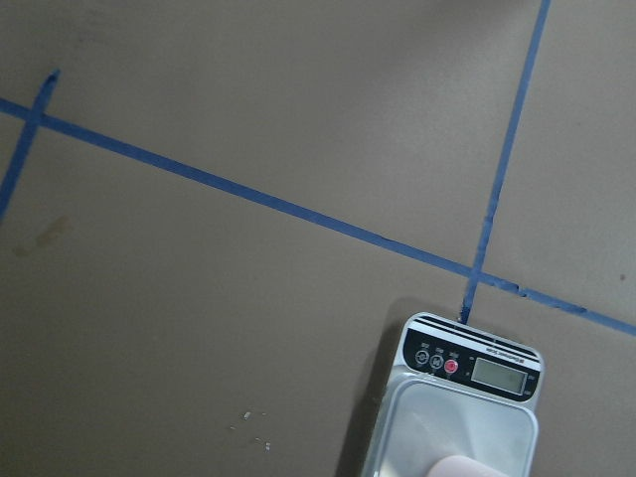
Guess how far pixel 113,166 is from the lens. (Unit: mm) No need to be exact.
372 mm

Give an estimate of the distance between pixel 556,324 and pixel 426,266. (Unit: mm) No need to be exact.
155 mm

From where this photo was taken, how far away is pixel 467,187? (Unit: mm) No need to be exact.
446 mm

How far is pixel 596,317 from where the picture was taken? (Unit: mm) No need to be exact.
477 mm

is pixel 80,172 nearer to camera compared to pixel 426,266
yes

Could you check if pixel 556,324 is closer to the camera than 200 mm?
no

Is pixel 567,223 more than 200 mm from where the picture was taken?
yes

